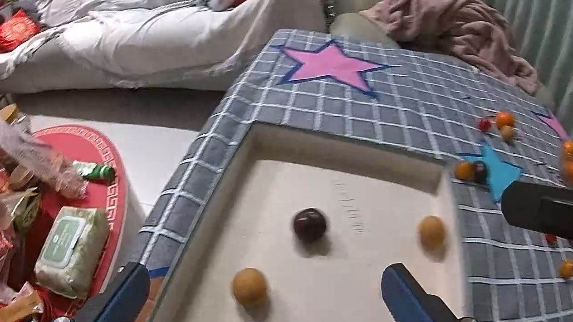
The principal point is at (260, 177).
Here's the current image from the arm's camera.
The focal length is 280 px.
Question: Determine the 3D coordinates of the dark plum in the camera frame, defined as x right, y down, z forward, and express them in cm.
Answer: 3.4, 3.0, 20.9

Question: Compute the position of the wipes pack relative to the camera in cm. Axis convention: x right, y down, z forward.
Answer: -30.9, 9.2, 36.4

